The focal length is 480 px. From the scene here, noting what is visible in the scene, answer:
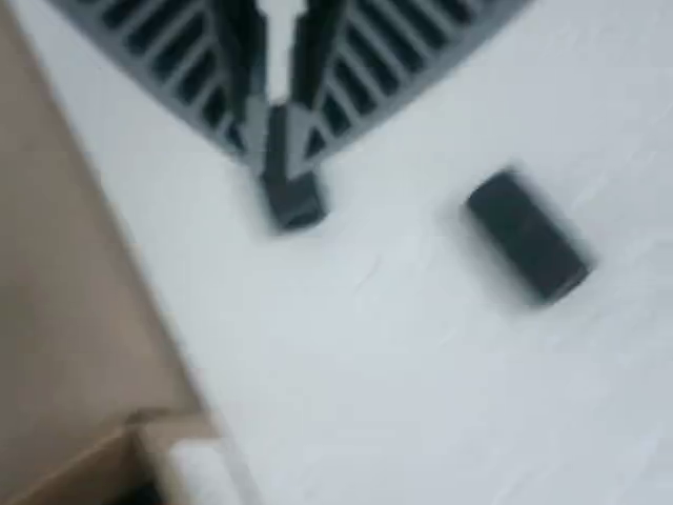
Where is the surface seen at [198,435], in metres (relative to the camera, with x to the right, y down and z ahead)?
(-0.074, 0.106, 0.267)

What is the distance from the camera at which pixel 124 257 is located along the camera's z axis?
0.257m

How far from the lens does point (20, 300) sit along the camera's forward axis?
24.2cm

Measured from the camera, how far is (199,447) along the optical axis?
0.267 meters

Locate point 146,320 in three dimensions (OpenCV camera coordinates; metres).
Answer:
(-0.100, 0.041, 0.260)

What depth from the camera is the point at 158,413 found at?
0.261m

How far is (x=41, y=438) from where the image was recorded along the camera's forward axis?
24.4cm

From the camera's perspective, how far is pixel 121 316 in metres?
0.256

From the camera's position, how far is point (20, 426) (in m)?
0.241

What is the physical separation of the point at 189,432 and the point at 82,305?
0.296 ft

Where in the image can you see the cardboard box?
(159,443)

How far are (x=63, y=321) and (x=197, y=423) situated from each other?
8.9 cm

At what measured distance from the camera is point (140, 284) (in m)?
0.259
